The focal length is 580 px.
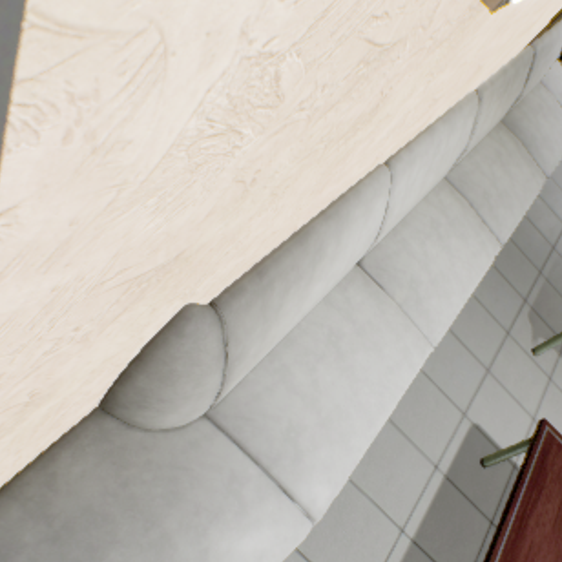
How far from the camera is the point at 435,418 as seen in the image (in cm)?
348

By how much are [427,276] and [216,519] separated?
1.80 meters

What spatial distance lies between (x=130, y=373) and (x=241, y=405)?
20.6 inches

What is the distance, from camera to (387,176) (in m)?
2.58

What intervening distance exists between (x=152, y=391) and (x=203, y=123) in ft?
3.57

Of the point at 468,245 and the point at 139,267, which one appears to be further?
the point at 468,245

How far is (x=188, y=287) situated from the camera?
6.10ft

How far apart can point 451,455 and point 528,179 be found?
2.20 m

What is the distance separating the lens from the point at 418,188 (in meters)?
3.04

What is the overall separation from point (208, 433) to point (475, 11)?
1.67m

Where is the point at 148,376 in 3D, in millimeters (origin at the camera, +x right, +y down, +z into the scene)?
(-389, 298, 1796)

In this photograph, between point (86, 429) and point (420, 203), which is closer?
point (86, 429)

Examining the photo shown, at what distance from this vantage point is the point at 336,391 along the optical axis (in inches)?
94.7

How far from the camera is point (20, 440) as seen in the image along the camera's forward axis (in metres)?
1.69

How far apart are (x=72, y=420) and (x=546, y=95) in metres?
4.95

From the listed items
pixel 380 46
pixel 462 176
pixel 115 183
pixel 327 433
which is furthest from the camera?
pixel 462 176

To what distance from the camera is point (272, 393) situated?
7.44 feet

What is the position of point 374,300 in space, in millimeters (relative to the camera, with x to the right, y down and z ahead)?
(465, 104, 2840)

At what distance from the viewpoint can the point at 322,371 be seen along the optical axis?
2421mm

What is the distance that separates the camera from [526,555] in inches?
99.8

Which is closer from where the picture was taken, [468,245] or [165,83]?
[165,83]

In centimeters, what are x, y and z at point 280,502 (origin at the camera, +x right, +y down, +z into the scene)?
(0, 81, 204)

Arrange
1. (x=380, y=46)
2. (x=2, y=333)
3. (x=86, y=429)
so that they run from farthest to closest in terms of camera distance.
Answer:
(x=86, y=429)
(x=380, y=46)
(x=2, y=333)
